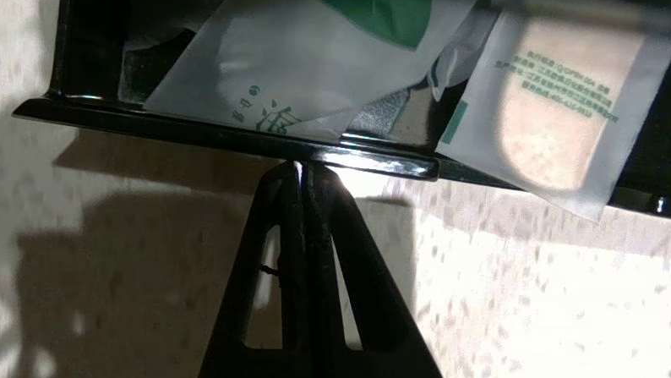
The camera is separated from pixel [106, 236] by 16.1 cm.
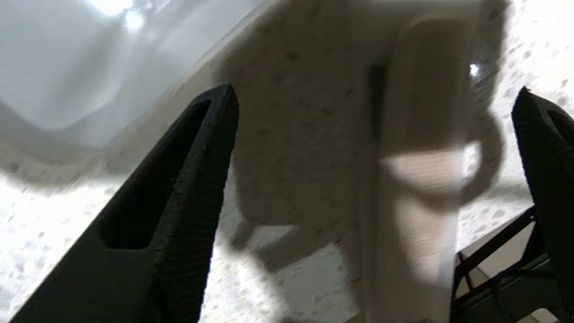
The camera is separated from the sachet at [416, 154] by 17.5 cm.
